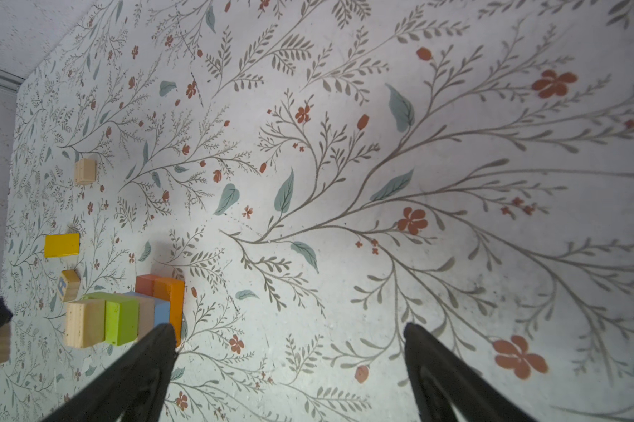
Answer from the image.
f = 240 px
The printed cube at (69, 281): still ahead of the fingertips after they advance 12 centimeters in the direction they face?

Yes.

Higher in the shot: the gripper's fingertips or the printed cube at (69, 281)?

The printed cube at (69, 281).

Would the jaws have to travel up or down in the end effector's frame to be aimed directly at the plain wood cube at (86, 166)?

down

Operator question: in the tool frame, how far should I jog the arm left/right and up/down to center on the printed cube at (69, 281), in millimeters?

left 302 / down 154

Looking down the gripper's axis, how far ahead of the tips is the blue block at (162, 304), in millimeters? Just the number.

93

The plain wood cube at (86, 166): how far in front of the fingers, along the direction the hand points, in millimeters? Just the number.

264

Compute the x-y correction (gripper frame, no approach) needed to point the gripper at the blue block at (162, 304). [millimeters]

left 112 / down 87

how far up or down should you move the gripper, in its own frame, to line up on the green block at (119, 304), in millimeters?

down 62

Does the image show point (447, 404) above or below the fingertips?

Below.

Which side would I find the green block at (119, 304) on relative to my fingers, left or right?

left

